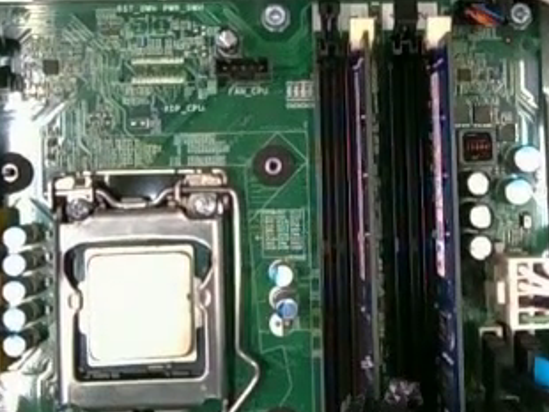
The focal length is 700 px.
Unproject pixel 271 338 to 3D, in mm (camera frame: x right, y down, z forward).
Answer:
(0, 38, 206)

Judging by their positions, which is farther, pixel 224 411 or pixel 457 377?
pixel 224 411

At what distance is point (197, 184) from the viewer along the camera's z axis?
0.203m

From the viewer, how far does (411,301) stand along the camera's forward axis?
0.199m

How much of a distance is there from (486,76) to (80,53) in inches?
4.68

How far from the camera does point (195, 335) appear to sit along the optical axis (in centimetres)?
20.2

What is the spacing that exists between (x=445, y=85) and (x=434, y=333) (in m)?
0.067

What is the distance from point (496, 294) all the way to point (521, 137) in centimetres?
4.8

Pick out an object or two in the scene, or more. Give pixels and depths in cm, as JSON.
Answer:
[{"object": "green motherboard", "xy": [144, 96], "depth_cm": 20.6}, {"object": "processor socket", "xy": [139, 303], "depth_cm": 20.1}]

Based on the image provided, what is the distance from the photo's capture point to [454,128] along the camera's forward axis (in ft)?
0.618

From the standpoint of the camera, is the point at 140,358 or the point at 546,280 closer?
the point at 546,280

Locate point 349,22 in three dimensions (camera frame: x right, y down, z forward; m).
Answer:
(0.022, -0.053, 0.200)

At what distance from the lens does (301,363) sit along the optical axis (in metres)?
0.206

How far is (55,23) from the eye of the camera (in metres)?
0.206

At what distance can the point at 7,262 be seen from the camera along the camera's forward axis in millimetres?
201

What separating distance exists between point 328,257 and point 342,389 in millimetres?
38

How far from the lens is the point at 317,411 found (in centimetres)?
20.6

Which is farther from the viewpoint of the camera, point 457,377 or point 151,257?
point 151,257
